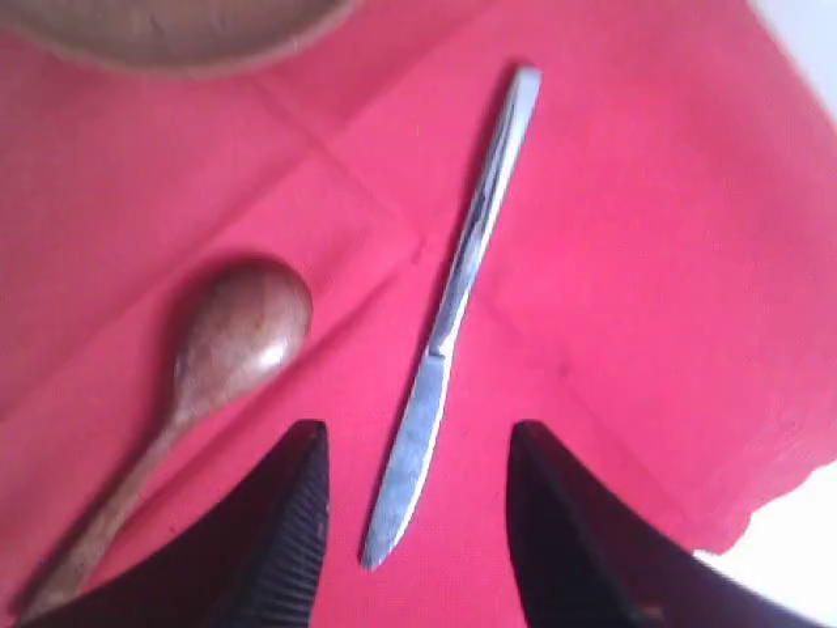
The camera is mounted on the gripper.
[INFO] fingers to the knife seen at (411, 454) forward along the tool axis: 11.1 cm
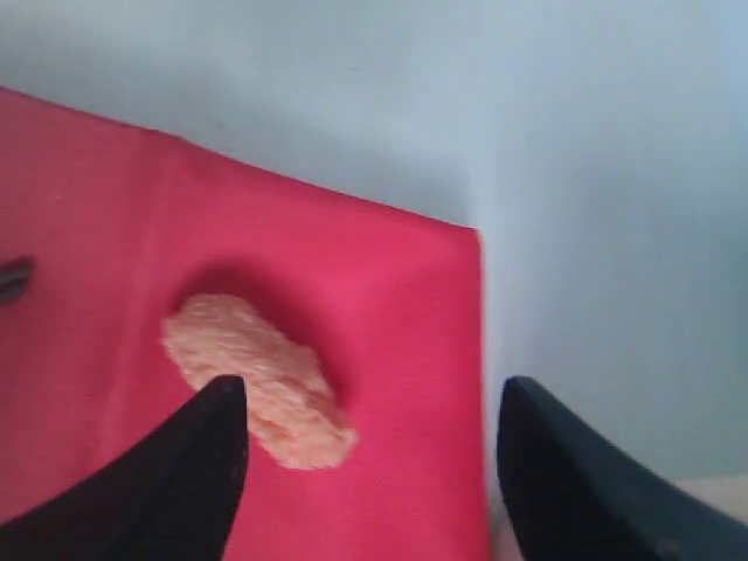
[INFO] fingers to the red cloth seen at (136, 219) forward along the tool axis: 9.7 cm
